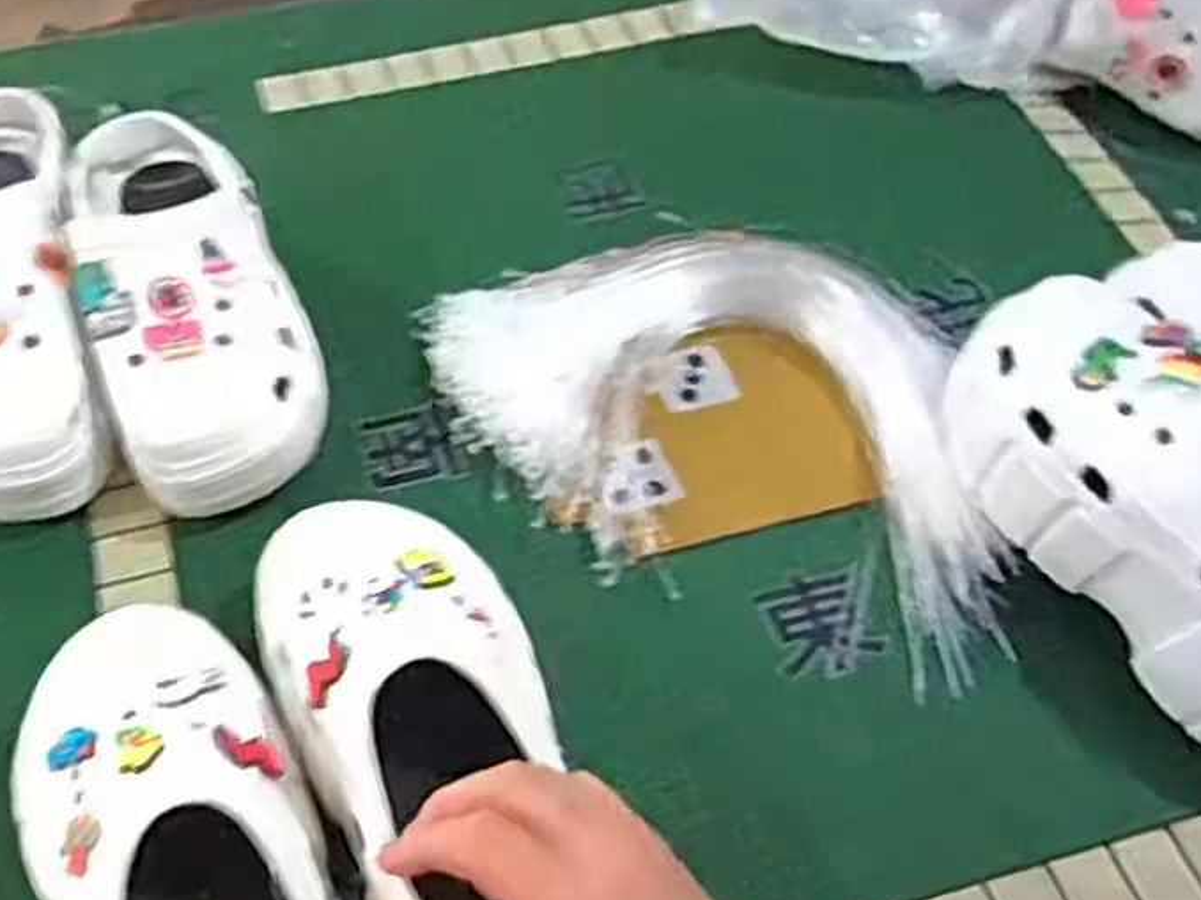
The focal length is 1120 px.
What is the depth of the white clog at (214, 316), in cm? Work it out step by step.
Edge pixels: (127, 113), (253, 507)
Real span ≈ 23.1 cm
Span in the image = √((253 − 127)² + (507 − 113)²) = 414 px
Depth = focal length × real span / span in the image = 1120 × 23.1 / 414 = 62.5 cm
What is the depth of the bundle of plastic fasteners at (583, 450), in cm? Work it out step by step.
Edge pixels: (422, 336), (998, 557)
Real span ≈ 33.7 cm
Span in the image = √((998 − 422)² + (557 − 336)²) = 617 px
Depth = focal length × real span / span in the image = 1120 × 33.7 / 617 = 61.2 cm
